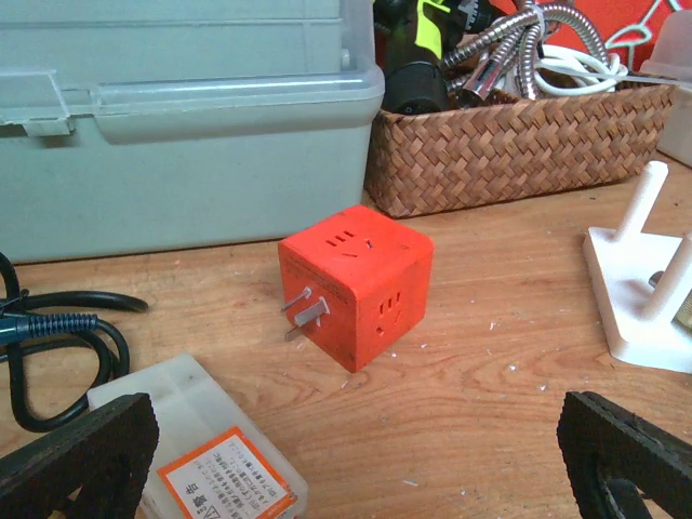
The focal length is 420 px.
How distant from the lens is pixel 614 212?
36.0 cm

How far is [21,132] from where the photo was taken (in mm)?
230

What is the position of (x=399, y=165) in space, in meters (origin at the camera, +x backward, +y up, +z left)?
(-0.317, 0.074, -0.035)

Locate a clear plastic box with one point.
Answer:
[205, 454]

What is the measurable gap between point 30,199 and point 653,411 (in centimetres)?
37.1

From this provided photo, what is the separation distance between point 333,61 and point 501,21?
188mm

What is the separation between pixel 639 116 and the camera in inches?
13.63

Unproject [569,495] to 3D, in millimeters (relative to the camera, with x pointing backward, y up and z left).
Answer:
(-174, -96, -90)

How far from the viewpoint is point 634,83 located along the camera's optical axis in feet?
1.17

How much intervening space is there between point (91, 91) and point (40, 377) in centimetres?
15.7

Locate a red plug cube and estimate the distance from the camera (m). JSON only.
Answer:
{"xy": [357, 283], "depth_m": 0.193}

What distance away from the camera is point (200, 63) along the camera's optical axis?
237 millimetres

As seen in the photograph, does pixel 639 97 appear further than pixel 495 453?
Yes

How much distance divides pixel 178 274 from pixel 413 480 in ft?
0.67

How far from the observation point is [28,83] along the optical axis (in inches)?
8.79

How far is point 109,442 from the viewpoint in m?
0.08

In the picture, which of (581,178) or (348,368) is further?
(581,178)

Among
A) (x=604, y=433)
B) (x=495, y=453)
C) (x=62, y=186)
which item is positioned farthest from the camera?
(x=62, y=186)

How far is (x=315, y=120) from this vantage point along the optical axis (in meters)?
0.26
